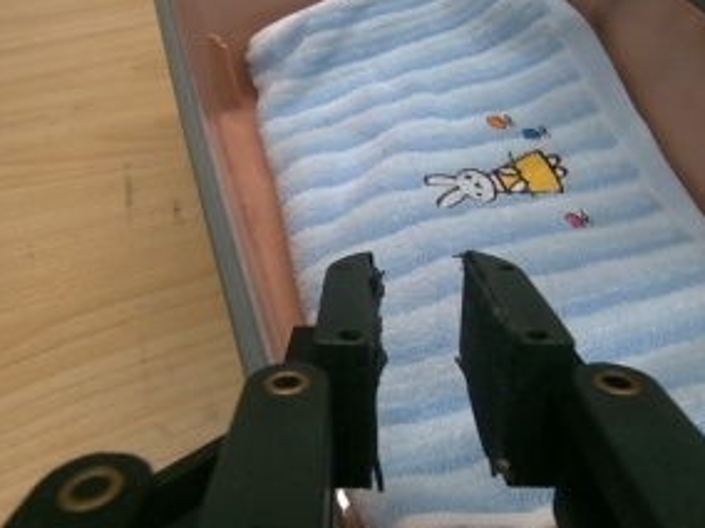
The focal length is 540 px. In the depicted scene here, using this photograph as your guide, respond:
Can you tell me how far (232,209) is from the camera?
13.7 centimetres

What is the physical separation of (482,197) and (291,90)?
0.355ft

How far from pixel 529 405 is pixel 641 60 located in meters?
0.21

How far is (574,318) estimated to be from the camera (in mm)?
184

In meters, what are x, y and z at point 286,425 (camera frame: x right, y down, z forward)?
(-0.008, 0.019, 0.063)

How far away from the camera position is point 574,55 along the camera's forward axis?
243 millimetres

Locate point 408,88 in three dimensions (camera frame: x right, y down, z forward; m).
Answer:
(0.026, -0.083, 0.254)

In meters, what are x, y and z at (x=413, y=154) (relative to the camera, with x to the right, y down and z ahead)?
(0.026, -0.046, 0.228)

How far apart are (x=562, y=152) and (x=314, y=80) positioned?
12.0 cm

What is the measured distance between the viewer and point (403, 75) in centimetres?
25.8

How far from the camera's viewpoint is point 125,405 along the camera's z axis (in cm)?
19.4

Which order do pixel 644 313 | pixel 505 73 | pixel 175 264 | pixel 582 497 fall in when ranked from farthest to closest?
pixel 505 73 → pixel 175 264 → pixel 644 313 → pixel 582 497

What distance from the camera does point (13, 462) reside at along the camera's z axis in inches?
7.20

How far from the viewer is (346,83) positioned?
25.9 cm

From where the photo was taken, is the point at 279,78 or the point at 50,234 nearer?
the point at 50,234

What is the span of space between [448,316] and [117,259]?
143 mm

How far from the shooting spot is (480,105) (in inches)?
9.69

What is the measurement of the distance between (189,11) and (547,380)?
0.22 metres

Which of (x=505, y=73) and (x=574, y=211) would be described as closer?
(x=574, y=211)

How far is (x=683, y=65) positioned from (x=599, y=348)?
0.395ft

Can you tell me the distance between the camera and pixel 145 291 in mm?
222

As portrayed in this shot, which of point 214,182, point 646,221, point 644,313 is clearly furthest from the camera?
point 646,221
